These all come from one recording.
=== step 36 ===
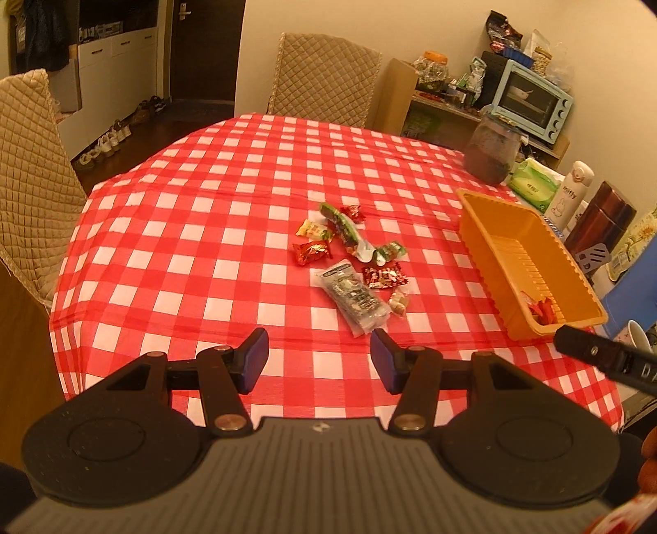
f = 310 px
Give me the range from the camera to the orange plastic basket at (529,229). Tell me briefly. 48 centimetres or so.
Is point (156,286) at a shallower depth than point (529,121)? yes
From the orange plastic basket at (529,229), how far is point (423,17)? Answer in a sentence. That's roughly 123 centimetres.
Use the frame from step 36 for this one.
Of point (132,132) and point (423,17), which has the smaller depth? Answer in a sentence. It's point (423,17).
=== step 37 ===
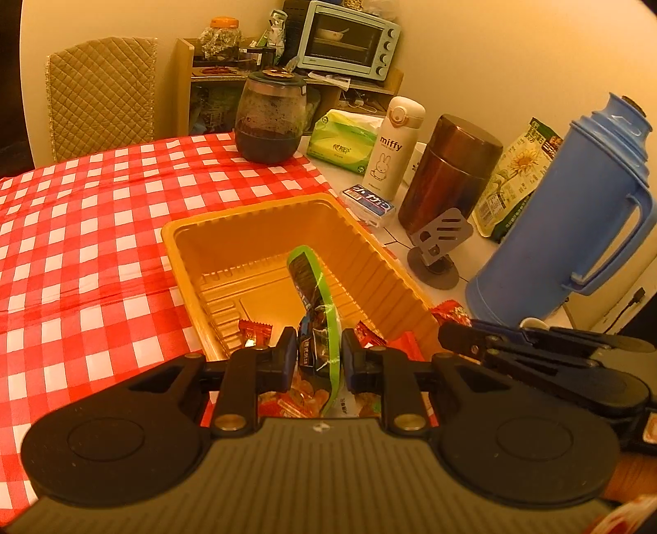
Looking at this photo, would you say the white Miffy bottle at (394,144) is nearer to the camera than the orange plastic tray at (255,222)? no
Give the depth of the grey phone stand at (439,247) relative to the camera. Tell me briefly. 39 centimetres.
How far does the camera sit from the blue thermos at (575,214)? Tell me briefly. Roughly 24 centimetres.
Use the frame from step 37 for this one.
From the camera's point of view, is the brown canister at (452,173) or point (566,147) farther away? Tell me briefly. the brown canister at (452,173)
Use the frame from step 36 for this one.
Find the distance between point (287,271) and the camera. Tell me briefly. Roughly 35 centimetres from the viewpoint.
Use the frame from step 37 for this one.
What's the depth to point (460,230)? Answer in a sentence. Point (460,230) sits about 38 centimetres away.
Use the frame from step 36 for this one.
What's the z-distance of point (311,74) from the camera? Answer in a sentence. That's 110 centimetres.
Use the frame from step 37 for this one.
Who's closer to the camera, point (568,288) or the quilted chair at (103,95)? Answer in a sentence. The nearer one is point (568,288).
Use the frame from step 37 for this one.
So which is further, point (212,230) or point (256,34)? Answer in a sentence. Point (256,34) is the more distant one.
